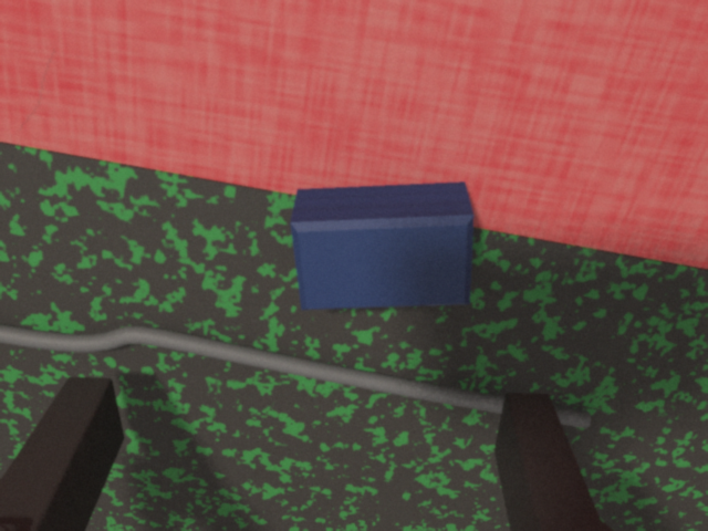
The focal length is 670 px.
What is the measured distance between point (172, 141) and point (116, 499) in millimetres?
116

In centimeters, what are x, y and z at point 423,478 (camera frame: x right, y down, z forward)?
(1.9, 6.0, 18.8)

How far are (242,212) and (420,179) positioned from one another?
0.126 ft

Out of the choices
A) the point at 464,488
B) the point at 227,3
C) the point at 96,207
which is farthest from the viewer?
the point at 464,488

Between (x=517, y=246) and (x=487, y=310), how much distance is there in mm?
18

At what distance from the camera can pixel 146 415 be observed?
177 millimetres

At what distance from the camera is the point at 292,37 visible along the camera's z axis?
12.4 centimetres

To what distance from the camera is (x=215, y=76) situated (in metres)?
0.128

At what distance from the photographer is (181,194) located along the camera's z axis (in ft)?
0.463

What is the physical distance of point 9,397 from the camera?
0.175 metres

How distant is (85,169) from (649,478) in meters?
0.165

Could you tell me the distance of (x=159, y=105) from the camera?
0.132 metres

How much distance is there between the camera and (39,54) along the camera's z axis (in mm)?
127

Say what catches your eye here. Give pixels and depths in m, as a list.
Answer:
- block (383, 246): 0.127 m

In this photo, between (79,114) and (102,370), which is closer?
(79,114)

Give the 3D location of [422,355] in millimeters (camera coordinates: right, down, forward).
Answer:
(17, 22, 164)

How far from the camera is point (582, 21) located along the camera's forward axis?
0.398 feet

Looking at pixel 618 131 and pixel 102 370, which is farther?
pixel 102 370
